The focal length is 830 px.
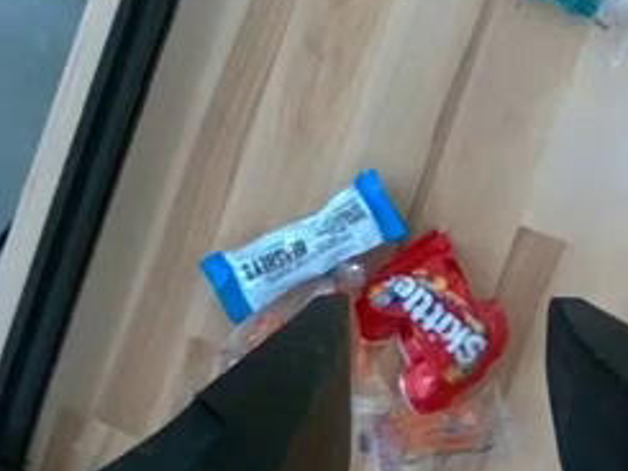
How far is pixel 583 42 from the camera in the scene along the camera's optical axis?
36.5 centimetres

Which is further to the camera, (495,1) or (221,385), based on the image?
(495,1)

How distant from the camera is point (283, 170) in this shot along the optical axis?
1.279 ft

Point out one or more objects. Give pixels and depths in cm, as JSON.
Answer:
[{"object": "blue-and-white bar", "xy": [296, 252], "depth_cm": 37.6}, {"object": "red packet", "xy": [431, 334], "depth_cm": 35.6}]

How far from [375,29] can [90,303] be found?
0.187 metres

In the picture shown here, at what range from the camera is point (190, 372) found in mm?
402

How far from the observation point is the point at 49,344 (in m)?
0.404

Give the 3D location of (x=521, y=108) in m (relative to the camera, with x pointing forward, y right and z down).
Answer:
(0.372, 0.095, -0.058)

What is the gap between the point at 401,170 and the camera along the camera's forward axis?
1.252ft

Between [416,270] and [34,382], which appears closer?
[416,270]

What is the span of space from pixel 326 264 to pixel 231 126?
80 millimetres

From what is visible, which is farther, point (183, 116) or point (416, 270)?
point (183, 116)

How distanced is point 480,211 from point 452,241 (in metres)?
0.019

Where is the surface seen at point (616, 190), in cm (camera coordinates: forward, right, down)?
(36.8, 13.8, -2.0)

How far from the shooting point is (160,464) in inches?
2.57

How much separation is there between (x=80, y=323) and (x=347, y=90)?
16.9 centimetres

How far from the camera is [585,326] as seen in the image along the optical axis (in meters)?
0.094

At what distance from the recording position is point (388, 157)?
1.254 feet
